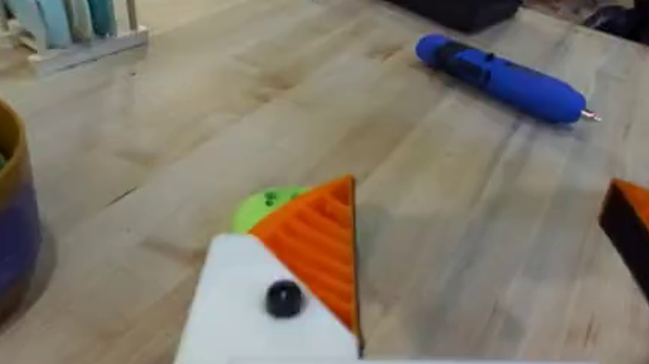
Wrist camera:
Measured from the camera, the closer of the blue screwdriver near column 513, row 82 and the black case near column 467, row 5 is the blue screwdriver.
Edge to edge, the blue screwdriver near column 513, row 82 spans 0.04 metres.
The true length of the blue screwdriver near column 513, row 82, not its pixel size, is 0.23 metres.
